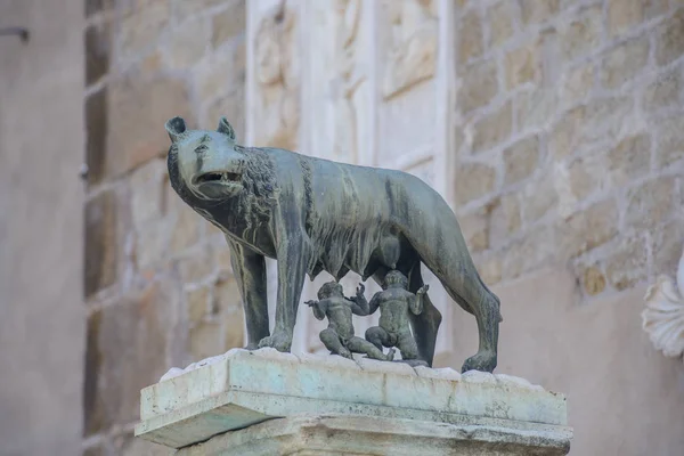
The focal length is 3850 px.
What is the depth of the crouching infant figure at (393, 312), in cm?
858.6
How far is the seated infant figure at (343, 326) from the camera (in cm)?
838.3
